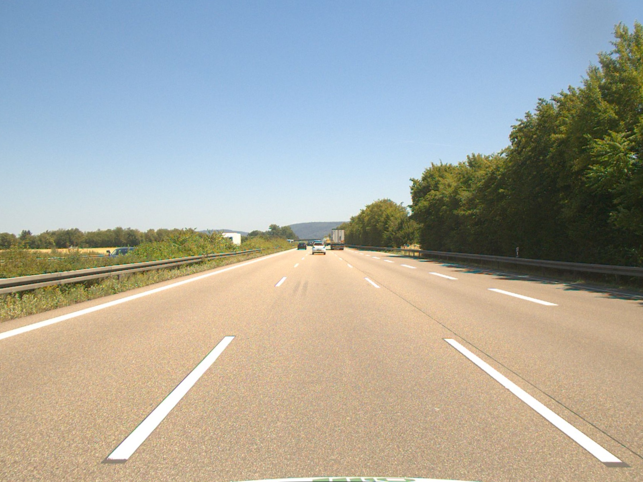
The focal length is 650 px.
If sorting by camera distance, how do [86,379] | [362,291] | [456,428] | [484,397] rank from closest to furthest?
[456,428] → [484,397] → [86,379] → [362,291]

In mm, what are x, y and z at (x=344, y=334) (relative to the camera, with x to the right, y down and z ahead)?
(385, 1485, 10823)

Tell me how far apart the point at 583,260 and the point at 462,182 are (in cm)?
2330

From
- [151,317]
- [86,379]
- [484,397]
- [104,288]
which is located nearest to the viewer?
[484,397]

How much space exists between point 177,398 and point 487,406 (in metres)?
2.98

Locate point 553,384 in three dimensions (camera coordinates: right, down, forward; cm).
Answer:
(256, 151, 713)

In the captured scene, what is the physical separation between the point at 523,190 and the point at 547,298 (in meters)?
21.1

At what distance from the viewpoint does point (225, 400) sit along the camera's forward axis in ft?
20.4

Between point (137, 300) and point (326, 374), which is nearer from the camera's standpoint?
point (326, 374)

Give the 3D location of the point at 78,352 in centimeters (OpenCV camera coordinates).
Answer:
(-333, 146, 894)

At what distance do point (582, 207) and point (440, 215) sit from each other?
84.4 ft

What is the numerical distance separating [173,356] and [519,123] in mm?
30587

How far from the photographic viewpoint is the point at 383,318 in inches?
524

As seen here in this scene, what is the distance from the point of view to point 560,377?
750cm

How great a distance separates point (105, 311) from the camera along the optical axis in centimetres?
1441

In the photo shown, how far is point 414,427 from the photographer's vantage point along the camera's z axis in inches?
213

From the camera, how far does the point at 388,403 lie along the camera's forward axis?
6.17 meters

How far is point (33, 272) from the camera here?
15.4 metres

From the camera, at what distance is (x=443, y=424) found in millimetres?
5505

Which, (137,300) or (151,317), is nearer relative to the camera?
(151,317)

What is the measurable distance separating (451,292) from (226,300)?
285 inches

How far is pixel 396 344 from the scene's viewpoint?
32.4 feet

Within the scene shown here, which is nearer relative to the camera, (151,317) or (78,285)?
(151,317)
